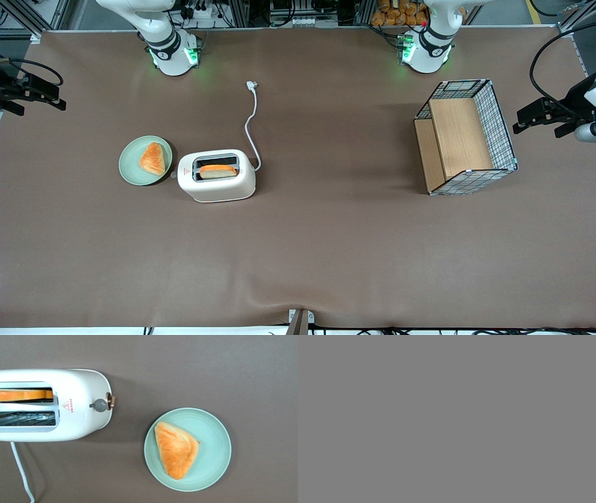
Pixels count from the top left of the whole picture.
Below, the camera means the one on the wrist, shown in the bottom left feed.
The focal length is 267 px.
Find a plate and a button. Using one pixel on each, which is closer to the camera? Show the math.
Plate: at (216, 468), depth ≈ 62.5 cm
Button: at (99, 405), depth ≈ 48.1 cm
Compare the depths: 48.1 < 62.5
Answer: button
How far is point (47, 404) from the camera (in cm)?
46.8
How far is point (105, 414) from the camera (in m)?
0.549
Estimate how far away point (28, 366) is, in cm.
60.8
